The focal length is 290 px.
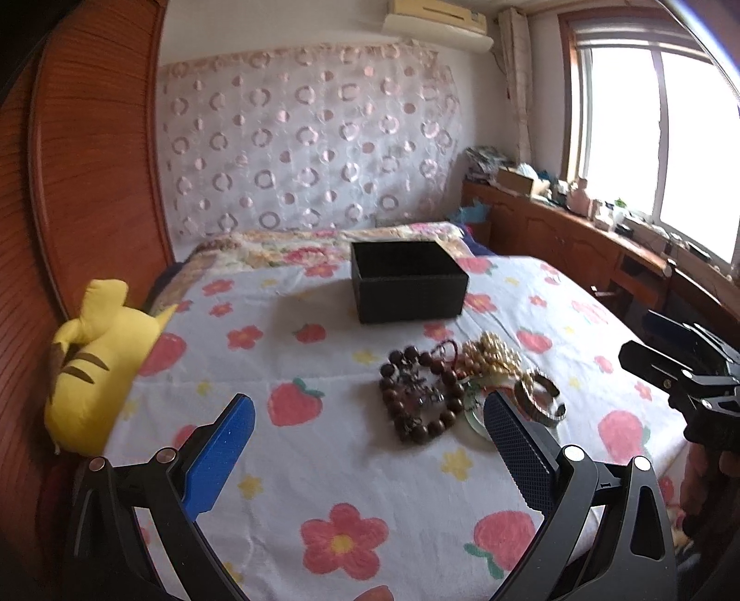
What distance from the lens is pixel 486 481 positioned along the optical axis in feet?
0.554

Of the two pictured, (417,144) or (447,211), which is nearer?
(417,144)

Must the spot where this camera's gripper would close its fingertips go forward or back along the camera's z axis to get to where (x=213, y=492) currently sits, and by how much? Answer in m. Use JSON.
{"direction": "back", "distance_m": 0.063}

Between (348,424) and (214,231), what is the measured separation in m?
2.202

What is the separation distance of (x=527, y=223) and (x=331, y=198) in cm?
141.1

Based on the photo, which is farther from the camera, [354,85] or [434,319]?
[354,85]

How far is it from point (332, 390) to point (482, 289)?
284 millimetres

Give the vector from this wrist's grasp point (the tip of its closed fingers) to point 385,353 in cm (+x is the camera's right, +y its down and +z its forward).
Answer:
(1.6, 0.5, 15.8)

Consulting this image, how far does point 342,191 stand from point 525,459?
7.194 feet

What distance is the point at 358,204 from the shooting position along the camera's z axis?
2.103 m

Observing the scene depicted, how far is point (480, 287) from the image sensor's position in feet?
1.356

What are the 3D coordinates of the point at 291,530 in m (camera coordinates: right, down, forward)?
(-0.051, 0.139, 0.140)

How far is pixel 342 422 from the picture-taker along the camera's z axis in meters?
0.217

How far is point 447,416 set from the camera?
8.28 inches

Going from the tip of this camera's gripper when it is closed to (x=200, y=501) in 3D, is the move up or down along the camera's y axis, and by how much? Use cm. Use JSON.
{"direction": "down", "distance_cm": 2.0}

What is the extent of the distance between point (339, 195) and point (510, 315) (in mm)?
1957

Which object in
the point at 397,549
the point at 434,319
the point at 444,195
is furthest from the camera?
the point at 444,195

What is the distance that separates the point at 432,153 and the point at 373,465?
7.514 ft

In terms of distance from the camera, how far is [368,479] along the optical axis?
17.6 centimetres

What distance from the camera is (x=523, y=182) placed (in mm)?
1539

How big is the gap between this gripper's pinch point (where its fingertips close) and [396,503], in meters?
0.098

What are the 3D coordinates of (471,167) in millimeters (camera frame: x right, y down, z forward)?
(857, -1236, 2060)

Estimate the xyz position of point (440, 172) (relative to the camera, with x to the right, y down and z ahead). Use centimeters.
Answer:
(57.2, -114.9, 204.9)

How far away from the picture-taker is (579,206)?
1.311 meters

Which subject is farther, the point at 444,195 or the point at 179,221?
the point at 444,195

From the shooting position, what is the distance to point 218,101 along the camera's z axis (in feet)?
4.537

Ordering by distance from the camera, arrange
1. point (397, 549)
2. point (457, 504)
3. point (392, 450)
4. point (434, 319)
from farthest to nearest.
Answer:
point (434, 319) → point (392, 450) → point (457, 504) → point (397, 549)
